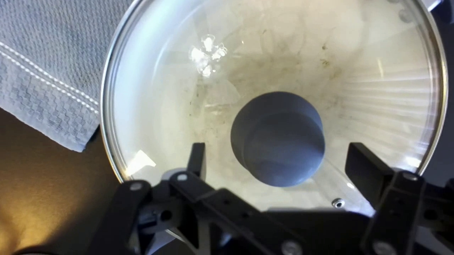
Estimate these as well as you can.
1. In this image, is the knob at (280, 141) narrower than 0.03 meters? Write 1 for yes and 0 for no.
0
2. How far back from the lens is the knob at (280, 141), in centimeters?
16.2 centimeters.
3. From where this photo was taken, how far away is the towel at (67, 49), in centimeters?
Its depth is about 25.8 centimeters.
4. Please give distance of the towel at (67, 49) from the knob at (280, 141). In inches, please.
My estimate is 9.1 inches.
